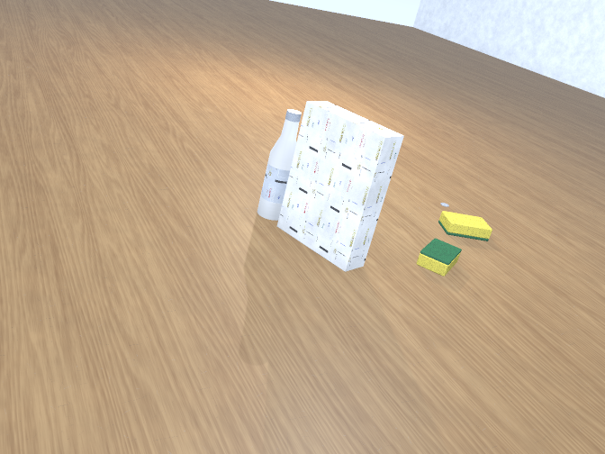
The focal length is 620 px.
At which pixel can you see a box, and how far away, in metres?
(338,183), 1.156 metres

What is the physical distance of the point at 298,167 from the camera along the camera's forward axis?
1.221 m

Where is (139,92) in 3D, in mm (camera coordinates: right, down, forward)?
(-521, -432, 1968)

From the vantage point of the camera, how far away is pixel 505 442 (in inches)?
33.09

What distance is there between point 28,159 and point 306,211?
610 mm

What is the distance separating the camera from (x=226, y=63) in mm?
2683

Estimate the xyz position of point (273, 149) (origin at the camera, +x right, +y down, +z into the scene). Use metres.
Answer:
(-0.060, -0.158, 1.269)

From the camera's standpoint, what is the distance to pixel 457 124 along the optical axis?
8.563ft

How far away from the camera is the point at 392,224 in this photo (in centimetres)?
144.6

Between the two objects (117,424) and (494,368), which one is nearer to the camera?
(117,424)

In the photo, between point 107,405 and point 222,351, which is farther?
point 222,351

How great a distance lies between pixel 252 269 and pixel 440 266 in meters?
0.397

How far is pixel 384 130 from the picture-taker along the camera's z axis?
111.0cm

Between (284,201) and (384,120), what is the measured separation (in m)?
1.230

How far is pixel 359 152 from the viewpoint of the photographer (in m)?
1.111

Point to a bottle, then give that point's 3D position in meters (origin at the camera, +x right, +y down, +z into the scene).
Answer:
(279, 168), at (-0.047, -0.119, 1.266)

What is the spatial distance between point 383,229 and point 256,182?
0.327m

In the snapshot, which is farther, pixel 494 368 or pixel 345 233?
pixel 345 233

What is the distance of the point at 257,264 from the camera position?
3.687 ft

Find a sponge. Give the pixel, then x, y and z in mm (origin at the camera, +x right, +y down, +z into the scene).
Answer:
(438, 257), at (275, 61, 1259)
